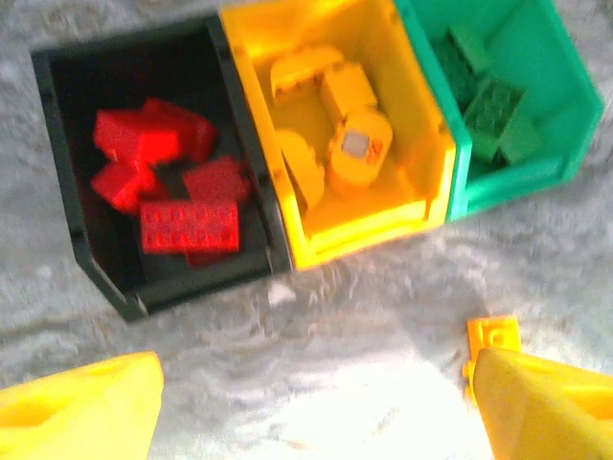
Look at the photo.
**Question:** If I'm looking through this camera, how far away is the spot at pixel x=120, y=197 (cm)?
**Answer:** 23.6 cm

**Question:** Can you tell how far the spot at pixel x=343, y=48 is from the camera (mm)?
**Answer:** 305 mm

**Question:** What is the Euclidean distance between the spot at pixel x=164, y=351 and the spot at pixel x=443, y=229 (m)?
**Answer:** 0.245 m

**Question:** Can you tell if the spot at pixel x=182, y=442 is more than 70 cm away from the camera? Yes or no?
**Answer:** No

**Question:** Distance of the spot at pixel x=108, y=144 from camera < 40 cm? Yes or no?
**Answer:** Yes

